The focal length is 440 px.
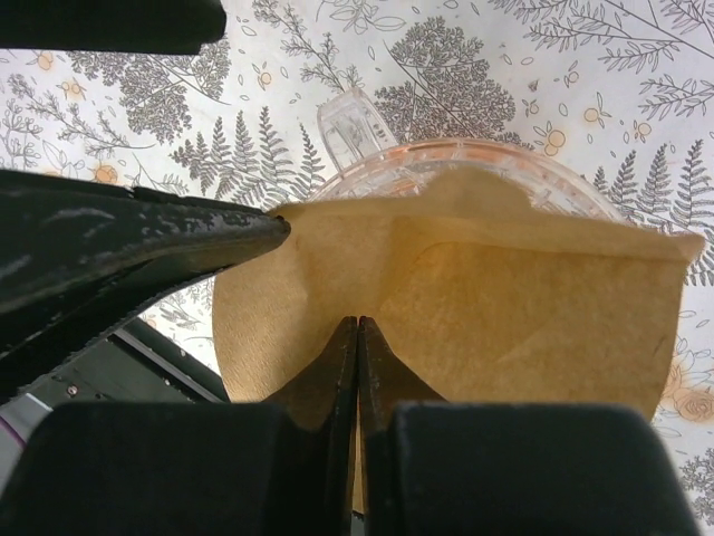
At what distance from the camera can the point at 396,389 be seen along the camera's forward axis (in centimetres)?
8.4

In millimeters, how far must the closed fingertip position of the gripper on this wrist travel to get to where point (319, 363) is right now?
51

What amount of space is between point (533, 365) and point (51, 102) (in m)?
0.40

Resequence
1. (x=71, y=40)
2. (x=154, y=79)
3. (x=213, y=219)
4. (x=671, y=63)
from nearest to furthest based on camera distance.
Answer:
(x=213, y=219) → (x=71, y=40) → (x=671, y=63) → (x=154, y=79)

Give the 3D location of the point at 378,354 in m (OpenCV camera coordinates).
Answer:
(0.004, 0.020, 0.105)

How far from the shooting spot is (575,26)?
0.26 metres

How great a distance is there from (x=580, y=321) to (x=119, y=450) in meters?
0.12

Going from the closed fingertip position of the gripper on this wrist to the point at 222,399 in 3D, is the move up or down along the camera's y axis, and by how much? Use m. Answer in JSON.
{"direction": "down", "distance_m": 0.100}

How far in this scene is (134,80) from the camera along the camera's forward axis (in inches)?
12.82

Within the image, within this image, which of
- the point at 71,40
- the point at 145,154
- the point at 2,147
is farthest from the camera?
the point at 2,147

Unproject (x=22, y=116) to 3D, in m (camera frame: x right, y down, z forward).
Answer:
(-0.277, -0.127, 0.353)

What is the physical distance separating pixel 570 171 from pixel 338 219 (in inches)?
9.09

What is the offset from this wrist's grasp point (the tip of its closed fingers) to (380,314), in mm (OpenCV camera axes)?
(9, -5, 3)

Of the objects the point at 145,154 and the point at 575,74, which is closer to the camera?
the point at 575,74

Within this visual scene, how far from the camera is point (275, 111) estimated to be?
1.029 ft

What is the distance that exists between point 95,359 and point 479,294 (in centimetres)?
41.1

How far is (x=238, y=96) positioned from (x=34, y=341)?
0.28m

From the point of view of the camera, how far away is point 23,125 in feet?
1.17

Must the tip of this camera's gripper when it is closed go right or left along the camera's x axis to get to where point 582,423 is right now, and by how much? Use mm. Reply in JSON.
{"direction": "right", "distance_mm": 18}

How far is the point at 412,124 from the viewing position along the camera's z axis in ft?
0.98

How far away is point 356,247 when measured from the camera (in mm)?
123

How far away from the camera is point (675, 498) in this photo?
0.03 m

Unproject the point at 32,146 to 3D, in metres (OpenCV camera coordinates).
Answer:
(-0.274, -0.105, 0.360)

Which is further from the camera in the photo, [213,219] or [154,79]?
[154,79]

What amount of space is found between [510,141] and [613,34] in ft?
0.27

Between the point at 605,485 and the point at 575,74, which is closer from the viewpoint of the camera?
the point at 605,485

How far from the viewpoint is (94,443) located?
3.2 centimetres
